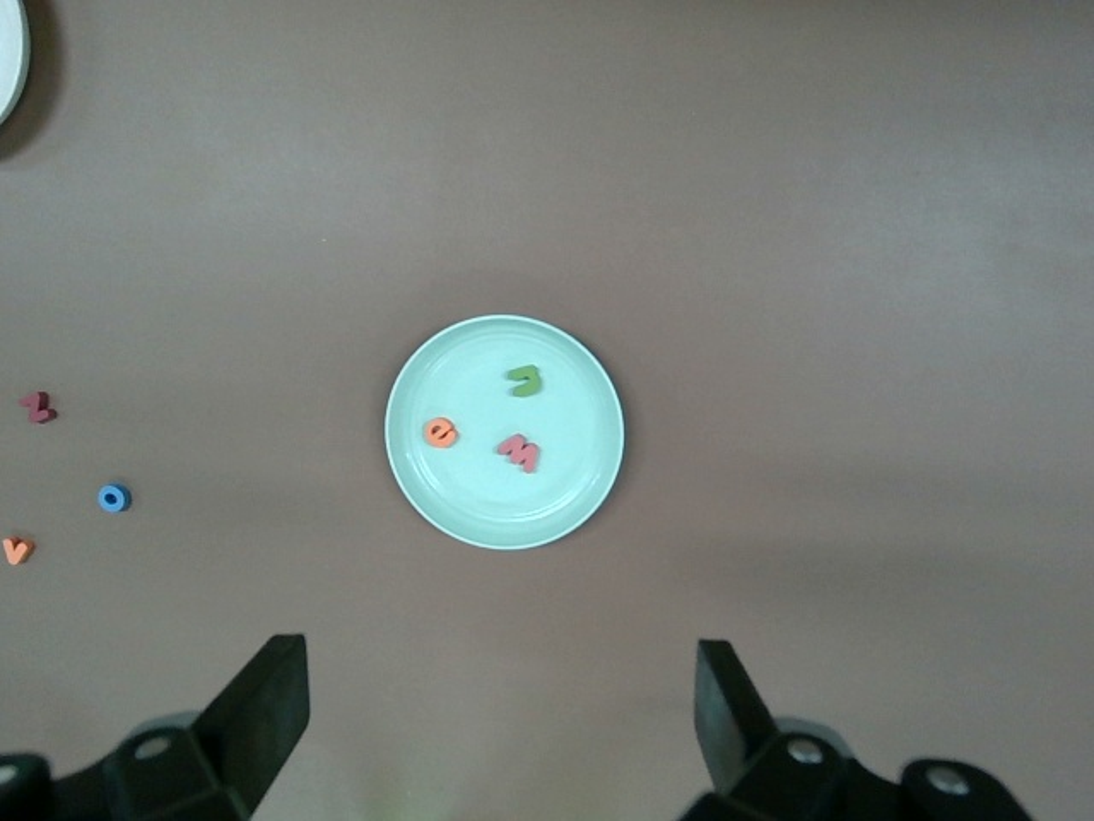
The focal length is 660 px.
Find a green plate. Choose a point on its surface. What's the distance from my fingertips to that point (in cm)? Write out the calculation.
Where the fingertips would meet: pixel (507, 654), depth ≈ 16.4 cm
Green plate: pixel (429, 496), depth ≈ 57.4 cm
Forward = object depth - fingertip depth = 57.4 - 16.4 = 41.0 cm
Right of the fingertips ≈ -9.4 cm
Down from the fingertips ≈ 1.3 cm
Distance = sqrt(forward^2 + right^2 + down^2) = sqrt(41.0^2 + (-9.4)^2 + 1.3^2) = 42.1 cm
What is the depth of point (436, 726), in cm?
63.1
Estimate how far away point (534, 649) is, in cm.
61.0
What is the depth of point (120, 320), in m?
0.576
